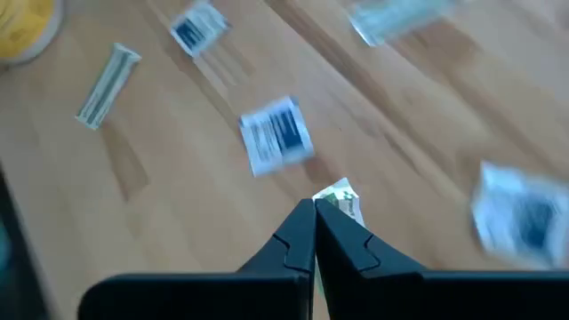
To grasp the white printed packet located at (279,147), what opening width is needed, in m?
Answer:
0.052 m or so.
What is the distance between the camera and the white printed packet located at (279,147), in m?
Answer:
0.233 m or so.
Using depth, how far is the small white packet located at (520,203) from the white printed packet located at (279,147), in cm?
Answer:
Approximately 16.9 cm.
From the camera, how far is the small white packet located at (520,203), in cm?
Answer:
Roughly 18.5 cm.
